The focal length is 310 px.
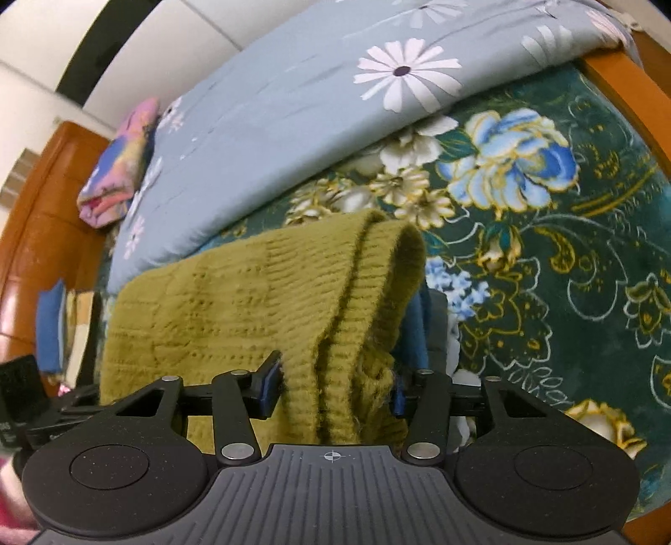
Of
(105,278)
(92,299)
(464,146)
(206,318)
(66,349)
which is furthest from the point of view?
(105,278)

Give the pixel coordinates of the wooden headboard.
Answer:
(45,218)

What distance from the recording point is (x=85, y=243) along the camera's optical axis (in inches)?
50.54

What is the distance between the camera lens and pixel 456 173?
0.402m

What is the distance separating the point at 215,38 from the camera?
4.164ft

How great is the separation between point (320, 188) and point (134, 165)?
123.3cm

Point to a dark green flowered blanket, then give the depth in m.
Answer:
[545,260], 0.299 m

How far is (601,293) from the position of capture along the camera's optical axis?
0.248 metres

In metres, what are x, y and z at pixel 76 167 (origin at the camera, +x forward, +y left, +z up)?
(1.264, 1.475, 0.691)

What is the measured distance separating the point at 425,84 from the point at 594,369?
1.512 ft

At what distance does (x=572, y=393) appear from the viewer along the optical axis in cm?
23.9

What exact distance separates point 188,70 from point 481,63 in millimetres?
1821

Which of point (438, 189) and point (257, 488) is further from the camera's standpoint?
point (438, 189)

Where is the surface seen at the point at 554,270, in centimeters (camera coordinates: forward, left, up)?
(29.0, -24.9, 1.9)

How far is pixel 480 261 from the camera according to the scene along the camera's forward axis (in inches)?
13.72

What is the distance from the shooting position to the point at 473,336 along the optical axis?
1.071 feet

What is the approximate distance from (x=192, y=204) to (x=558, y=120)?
0.818 metres

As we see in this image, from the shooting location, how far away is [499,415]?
66mm

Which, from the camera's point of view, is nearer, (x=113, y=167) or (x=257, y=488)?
(x=257, y=488)

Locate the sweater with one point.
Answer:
[260,302]
